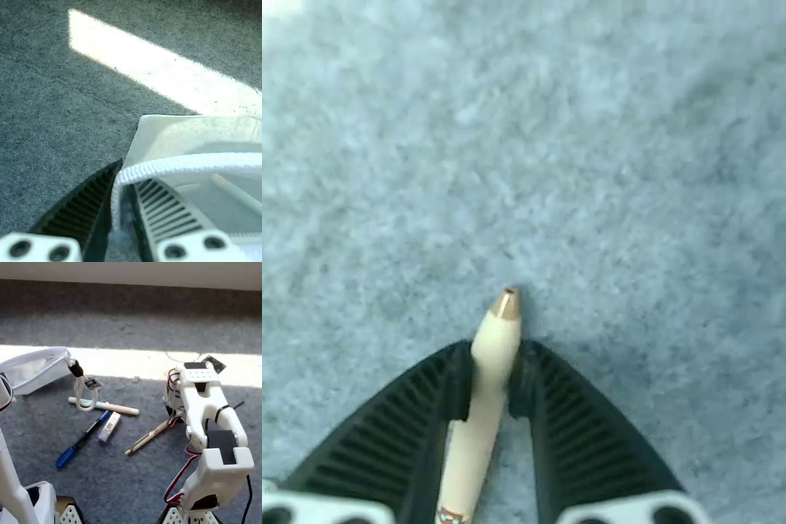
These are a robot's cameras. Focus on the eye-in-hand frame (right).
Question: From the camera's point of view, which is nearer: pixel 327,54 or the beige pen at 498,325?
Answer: Pixel 327,54 is closer to the camera.

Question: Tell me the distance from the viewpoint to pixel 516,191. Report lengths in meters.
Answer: Close to 0.10 meters.

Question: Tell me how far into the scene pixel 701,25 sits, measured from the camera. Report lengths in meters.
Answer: I'd say 0.09 meters.

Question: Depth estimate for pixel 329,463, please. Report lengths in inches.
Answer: The depth is 3 inches.

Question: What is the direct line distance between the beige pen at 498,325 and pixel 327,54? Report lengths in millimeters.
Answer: Close to 65 millimeters.

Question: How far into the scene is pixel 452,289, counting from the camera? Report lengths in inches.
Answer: Depth: 5 inches.

